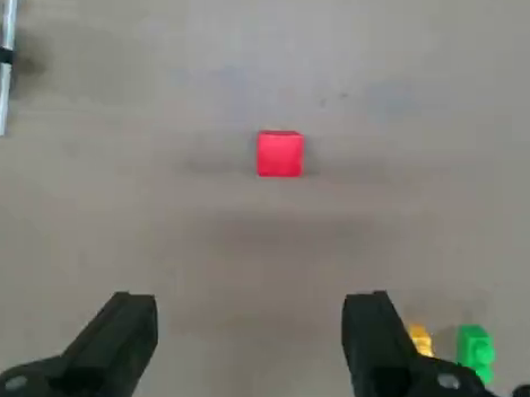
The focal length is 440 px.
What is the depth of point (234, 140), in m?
0.59
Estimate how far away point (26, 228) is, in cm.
60.2
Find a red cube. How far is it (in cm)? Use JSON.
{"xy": [280, 148], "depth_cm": 49.0}
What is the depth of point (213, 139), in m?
0.59
